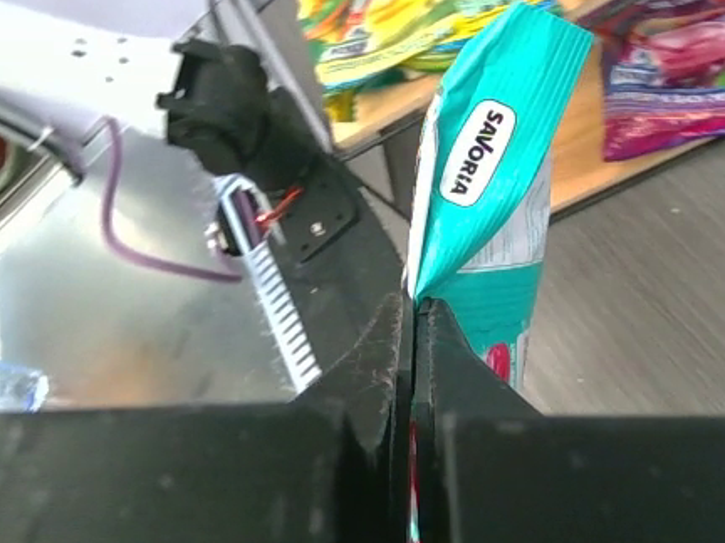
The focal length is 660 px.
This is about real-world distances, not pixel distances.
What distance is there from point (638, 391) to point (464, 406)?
13.35 inches

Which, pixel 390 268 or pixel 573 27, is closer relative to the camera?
pixel 573 27

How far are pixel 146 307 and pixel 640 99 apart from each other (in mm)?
496

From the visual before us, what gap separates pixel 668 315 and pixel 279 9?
539 millimetres

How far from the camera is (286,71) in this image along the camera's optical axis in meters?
0.669

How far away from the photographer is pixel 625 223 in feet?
1.357

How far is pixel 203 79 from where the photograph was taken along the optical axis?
49.9 cm

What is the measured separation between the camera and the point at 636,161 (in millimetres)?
408

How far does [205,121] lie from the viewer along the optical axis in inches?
19.32

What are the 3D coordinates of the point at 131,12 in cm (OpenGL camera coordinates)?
(-26.2, 29.6, -75.6)

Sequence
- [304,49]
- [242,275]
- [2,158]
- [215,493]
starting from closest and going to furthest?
[215,493], [242,275], [304,49], [2,158]

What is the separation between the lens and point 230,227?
637 millimetres

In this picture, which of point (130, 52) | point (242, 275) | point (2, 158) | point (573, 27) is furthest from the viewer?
point (2, 158)

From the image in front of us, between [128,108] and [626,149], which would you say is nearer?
[626,149]

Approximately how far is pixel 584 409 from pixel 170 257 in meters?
0.440

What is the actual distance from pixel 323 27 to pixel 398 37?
62 millimetres

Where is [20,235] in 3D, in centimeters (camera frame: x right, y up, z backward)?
(-42.4, 4.7, -86.2)

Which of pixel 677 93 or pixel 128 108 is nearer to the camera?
pixel 677 93

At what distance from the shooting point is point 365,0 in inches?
13.30

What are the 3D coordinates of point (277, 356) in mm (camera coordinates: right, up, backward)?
(-67, -68, -548)

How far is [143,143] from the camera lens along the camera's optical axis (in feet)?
2.545

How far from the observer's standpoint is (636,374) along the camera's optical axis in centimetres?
38.2

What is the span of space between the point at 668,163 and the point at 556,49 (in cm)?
31.7
